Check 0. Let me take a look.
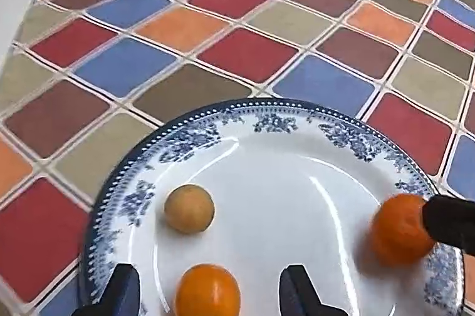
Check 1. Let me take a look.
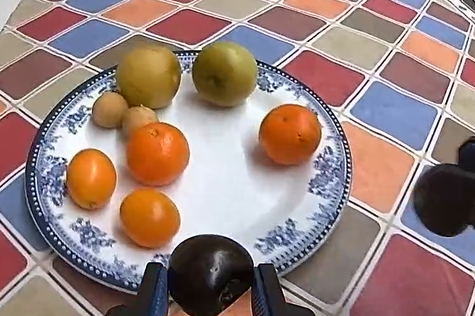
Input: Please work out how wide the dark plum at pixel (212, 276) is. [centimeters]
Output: 2.8 cm
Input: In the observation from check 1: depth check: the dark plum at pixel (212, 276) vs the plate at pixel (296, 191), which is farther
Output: the plate
